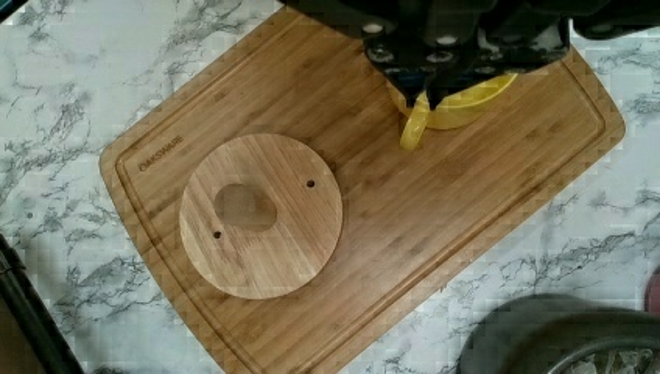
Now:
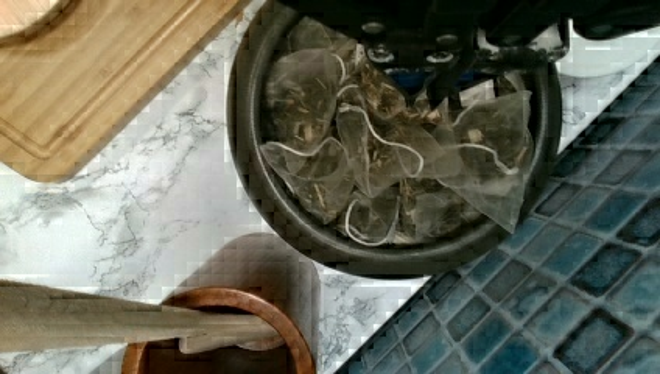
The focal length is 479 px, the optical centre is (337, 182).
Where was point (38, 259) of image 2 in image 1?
out of view
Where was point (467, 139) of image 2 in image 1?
out of view
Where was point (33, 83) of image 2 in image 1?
[277, 327]
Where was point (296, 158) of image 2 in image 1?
out of view
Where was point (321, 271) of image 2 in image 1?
out of view
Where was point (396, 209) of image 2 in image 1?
out of view
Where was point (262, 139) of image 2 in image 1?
out of view
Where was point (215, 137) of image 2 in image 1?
out of view
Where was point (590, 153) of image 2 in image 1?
out of view
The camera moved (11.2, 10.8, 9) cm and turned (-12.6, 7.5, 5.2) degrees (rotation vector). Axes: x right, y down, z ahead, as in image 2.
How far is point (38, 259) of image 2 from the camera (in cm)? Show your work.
In image 1: out of view, so can't triangulate
Depth ~ 36.3 cm
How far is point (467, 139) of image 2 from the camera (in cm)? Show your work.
In image 1: out of view, so can't triangulate
Depth ~ 21.1 cm
